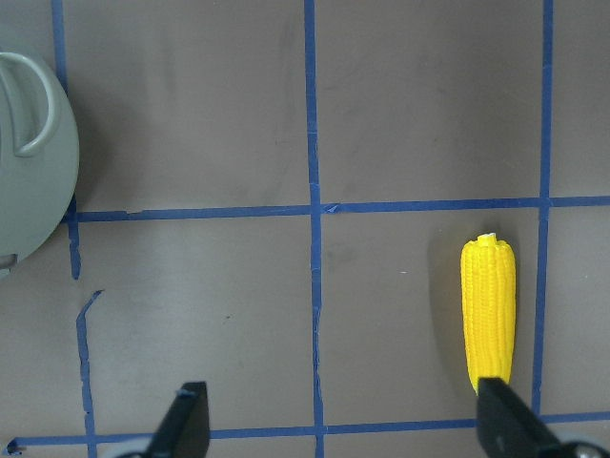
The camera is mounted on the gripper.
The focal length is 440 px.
Operator: Give me the depth of the spot at pixel (13, 206). In m, please.
Robot: 0.325
Operator: Find the distance between the spot at pixel (201, 59) and the camera. In m, please.
Robot: 0.423
Operator: distance camera the spot at pixel (575, 160)
In m, please.
Robot: 0.446
Operator: Give me the depth of the spot at pixel (192, 145). In m, please.
Robot: 0.433
Operator: Could you tell me how far apart the spot at pixel (272, 32) and the spot at pixel (201, 59) really are, in m?
Robot: 0.072
